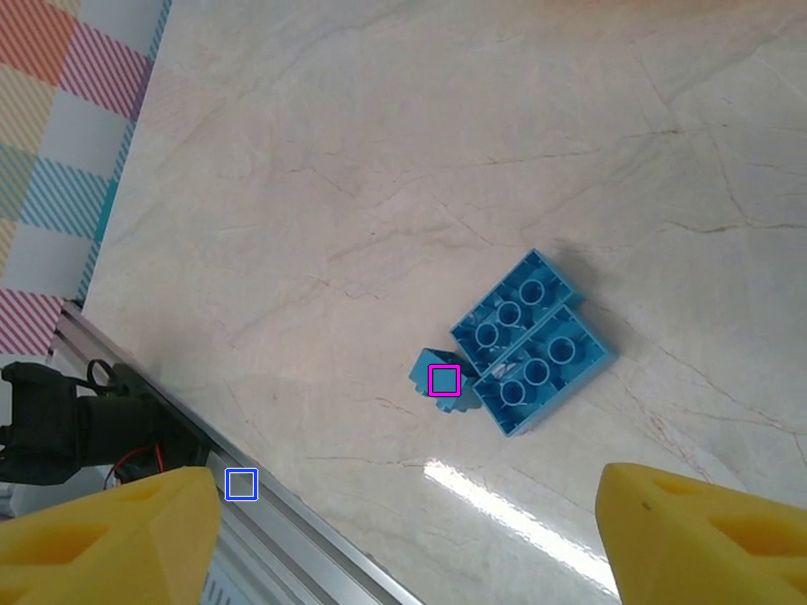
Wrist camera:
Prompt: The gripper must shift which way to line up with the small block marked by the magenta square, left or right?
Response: right

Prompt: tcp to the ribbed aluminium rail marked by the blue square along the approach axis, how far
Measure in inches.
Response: 8.6

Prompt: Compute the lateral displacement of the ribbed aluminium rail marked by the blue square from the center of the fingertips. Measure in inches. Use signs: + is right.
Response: -5.0

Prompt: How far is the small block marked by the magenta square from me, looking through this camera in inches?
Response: 10.1

